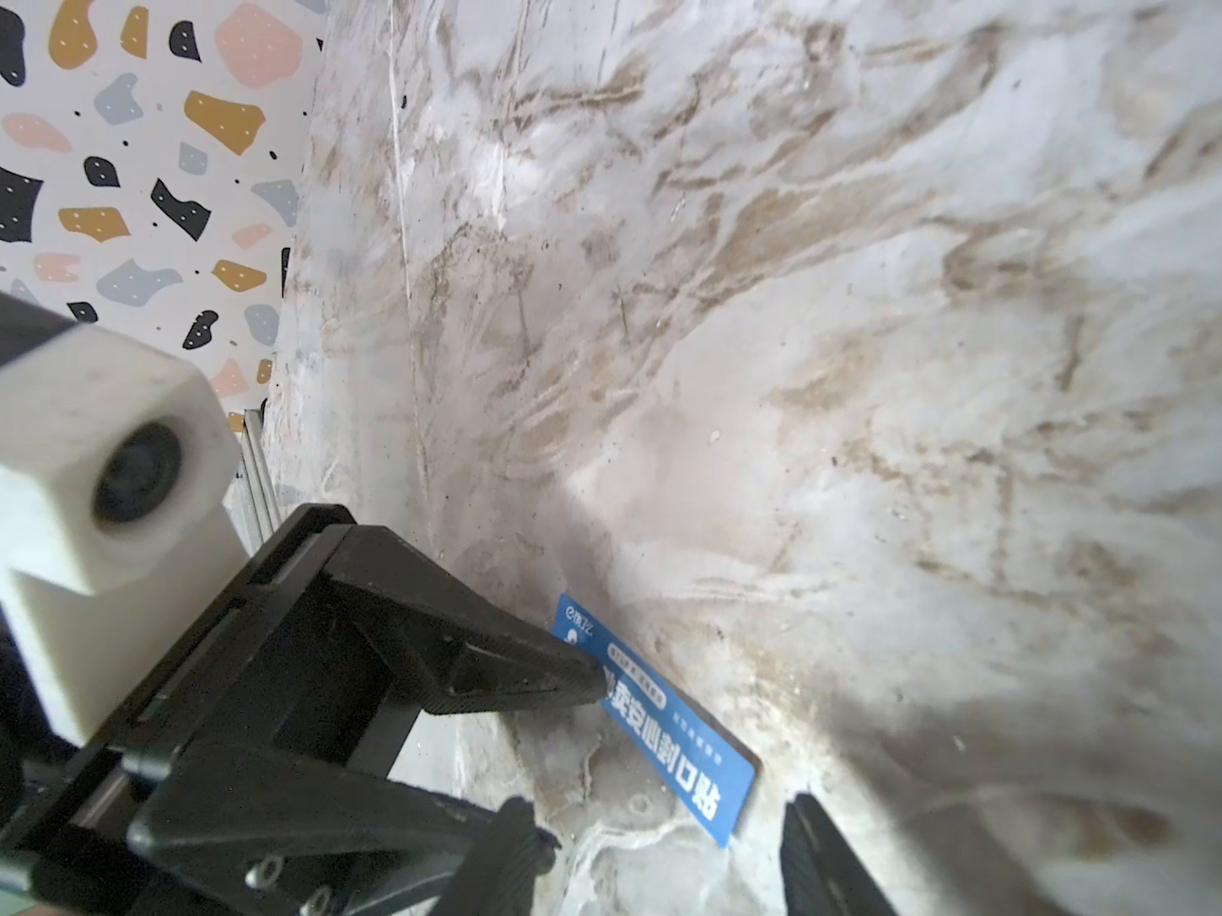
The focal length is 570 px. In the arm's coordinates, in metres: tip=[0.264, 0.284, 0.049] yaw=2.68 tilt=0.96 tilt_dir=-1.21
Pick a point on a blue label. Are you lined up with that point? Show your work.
Blue label: at (691, 753)
Going straight down, the gripper lands at: (779, 779)
Offset right in the picture ≈ -0.023 m
Offset up in the picture ≈ 0.001 m
Picture right, in the arm's axes = (cos(yaw), sin(yaw)) = (cos(2.68), sin(2.68)) = (-0.895, 0.445)
Picture up, in the arm's axes = (-sin(yaw), cos(yaw)) = (-0.445, -0.895)
Move = offset right × picture right + offset up × picture up = -0.023 × (-0.895, 0.445) + 0.001 × (-0.445, -0.895) = (0.020, -0.011) m
Target = tip + move = (0.264, 0.284) + (0.020, -0.011) = (0.284, 0.273) m
Distance to move = √(0.020² + (-0.011)²) = 0.023 m
Lined up (within 0.02 m)? 0.023 ≥ 0.02, so no
